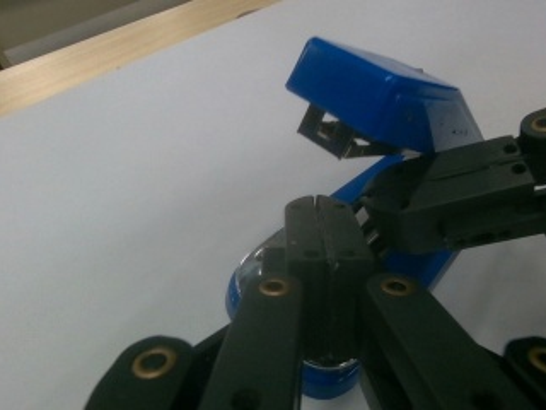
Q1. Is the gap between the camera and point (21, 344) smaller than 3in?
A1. No

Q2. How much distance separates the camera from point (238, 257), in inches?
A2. 6

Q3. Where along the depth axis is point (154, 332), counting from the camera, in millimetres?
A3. 136

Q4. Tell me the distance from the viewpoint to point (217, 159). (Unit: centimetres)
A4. 19

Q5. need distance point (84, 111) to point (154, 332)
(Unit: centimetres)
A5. 15

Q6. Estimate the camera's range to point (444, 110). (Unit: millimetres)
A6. 98

